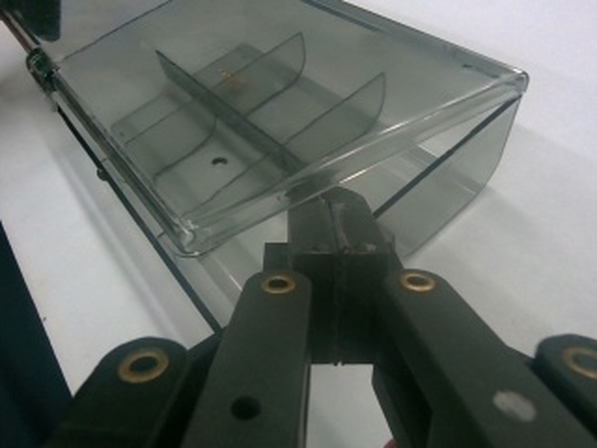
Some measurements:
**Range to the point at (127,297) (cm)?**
16.7cm

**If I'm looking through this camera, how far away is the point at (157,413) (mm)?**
48mm

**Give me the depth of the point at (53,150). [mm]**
235mm

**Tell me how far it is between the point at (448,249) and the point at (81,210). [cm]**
17.4cm

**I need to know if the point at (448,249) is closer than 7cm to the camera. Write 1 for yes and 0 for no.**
0

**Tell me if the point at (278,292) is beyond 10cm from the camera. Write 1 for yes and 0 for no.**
0

